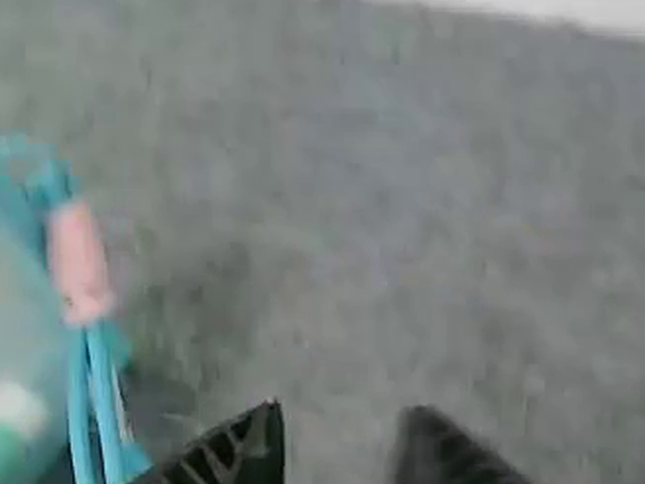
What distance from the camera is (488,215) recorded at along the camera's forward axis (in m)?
0.485

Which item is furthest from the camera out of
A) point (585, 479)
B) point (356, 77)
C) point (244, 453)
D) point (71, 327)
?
point (356, 77)

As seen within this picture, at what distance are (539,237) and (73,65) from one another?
32.0 centimetres

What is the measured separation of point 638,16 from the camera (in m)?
0.578

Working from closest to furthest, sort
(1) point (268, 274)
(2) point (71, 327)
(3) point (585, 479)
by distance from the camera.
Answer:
1. (2) point (71, 327)
2. (3) point (585, 479)
3. (1) point (268, 274)

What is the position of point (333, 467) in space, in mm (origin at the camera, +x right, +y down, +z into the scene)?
(5, 93, 366)

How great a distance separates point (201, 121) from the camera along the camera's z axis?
54.3 cm

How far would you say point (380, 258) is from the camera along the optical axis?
1.520 ft

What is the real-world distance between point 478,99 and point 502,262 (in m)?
0.128

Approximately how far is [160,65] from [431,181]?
7.92 inches

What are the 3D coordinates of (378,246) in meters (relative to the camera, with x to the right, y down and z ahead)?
(0.030, 0.003, 0.469)

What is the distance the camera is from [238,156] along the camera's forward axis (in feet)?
1.691

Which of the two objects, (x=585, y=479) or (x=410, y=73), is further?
(x=410, y=73)

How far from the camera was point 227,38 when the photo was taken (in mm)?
596

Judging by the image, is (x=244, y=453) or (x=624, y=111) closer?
(x=244, y=453)

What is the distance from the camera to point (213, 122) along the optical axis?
539 mm

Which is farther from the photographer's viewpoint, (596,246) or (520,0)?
(520,0)

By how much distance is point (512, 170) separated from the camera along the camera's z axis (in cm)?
50.7

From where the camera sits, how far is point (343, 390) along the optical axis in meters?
0.400

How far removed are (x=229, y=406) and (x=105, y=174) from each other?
0.614ft

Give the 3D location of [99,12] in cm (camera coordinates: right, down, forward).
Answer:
(-15.3, -15.7, 62.0)

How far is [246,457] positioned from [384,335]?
0.310m

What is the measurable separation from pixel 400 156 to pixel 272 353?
0.521 feet
